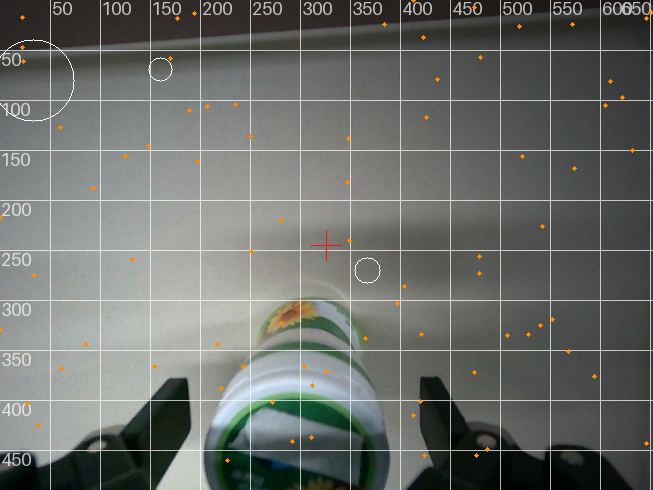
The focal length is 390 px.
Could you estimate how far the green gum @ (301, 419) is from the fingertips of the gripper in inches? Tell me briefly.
The distance from the fingertips to the green gum @ (301, 419) is 1.8 inches.
